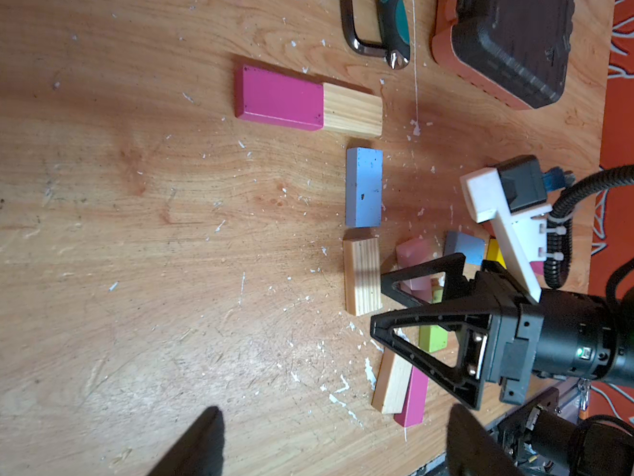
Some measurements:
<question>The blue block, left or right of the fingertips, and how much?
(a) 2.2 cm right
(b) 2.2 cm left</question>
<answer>a</answer>
